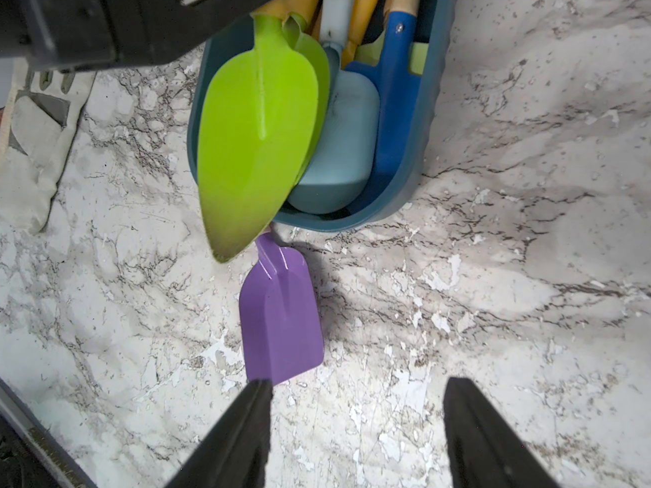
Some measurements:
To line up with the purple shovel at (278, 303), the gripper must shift left.
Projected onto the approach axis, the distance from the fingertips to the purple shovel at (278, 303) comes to 13.9 cm.
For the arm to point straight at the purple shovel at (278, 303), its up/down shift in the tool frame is 8.7 cm down.
